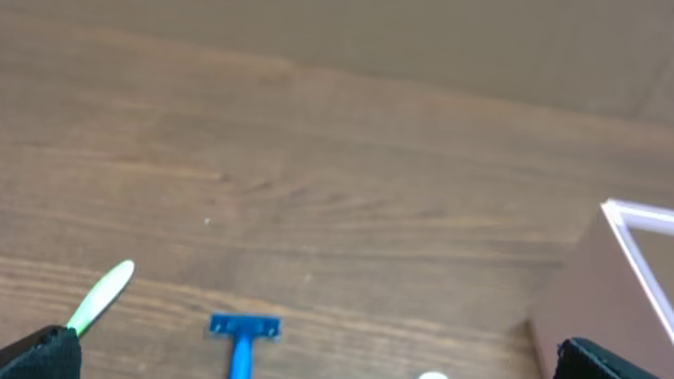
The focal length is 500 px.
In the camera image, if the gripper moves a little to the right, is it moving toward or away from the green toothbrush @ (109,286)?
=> Away from.
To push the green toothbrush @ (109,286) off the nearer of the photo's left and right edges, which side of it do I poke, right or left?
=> Right.
